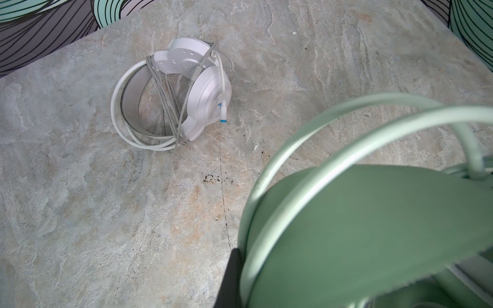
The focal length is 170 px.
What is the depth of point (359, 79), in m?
0.378
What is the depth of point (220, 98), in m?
0.300
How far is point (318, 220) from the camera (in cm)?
6.4
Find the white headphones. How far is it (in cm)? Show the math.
Location: (190, 58)
Opposite edges: (115, 129), (223, 68)
Span in pixels = sqrt((223 - 115)^2 + (129 - 68)^2) = 124 px
Actual span ≈ 22.1 cm
Distance = focal length * actual span / span in pixels = 170 * 22.1 / 124 = 30.3 cm
